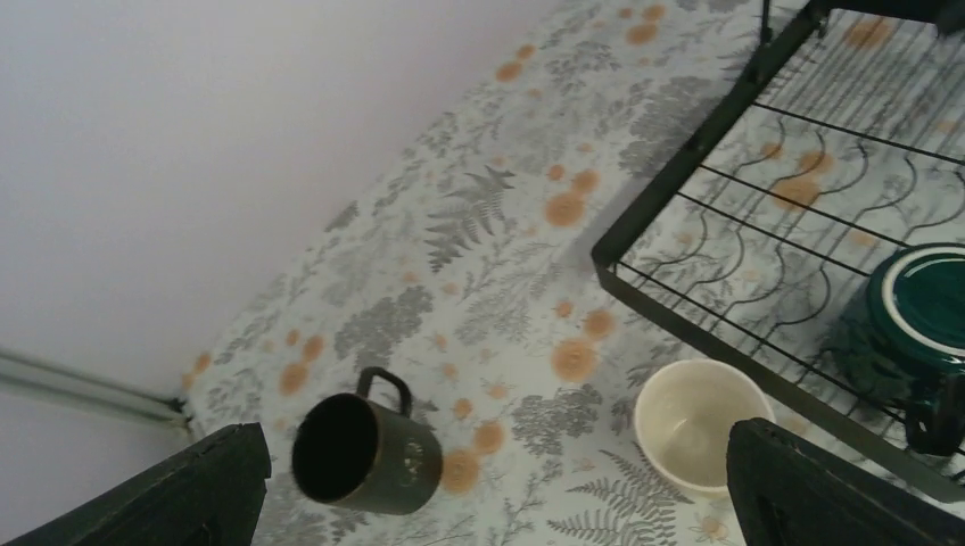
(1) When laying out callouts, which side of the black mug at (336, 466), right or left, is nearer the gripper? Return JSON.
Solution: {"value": "right"}
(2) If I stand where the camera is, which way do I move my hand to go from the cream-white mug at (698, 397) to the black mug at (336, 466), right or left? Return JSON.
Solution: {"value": "left"}
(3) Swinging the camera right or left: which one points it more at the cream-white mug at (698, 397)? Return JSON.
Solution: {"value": "right"}
